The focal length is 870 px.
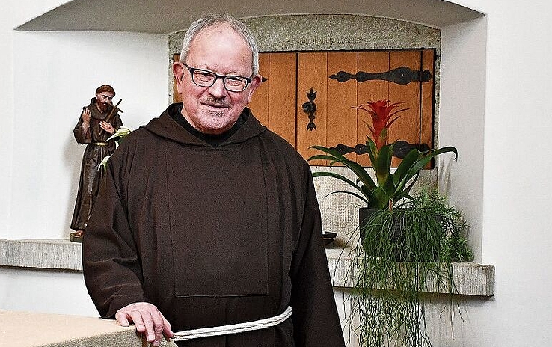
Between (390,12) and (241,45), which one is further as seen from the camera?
(390,12)

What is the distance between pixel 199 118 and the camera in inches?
71.7

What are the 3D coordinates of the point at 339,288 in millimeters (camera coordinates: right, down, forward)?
(221, 396, 2992)

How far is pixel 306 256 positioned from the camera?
201 centimetres

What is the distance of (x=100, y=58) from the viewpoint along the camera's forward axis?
3536mm

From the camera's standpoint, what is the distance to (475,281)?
2.81 meters

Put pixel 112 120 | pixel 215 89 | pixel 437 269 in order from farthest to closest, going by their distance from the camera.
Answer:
pixel 112 120, pixel 437 269, pixel 215 89

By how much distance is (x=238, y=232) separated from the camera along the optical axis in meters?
1.86

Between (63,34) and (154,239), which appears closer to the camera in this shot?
(154,239)

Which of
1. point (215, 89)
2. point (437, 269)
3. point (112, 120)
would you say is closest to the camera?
point (215, 89)

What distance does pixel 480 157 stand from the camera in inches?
113

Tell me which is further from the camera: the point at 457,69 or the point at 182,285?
the point at 457,69

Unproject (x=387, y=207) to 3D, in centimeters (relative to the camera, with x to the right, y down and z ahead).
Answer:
(37, 11, 290)

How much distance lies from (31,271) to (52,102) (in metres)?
0.67

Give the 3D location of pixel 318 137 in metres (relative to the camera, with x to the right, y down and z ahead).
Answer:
(0.17, -0.14, 3.42)

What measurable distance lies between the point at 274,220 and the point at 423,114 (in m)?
1.54

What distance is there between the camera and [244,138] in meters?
1.94

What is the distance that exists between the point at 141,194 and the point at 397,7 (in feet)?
5.31

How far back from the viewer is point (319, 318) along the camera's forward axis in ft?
6.61

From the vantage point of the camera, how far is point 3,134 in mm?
3360

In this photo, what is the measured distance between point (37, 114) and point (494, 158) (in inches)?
69.4

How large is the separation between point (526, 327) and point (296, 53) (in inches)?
54.2

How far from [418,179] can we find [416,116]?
0.24m
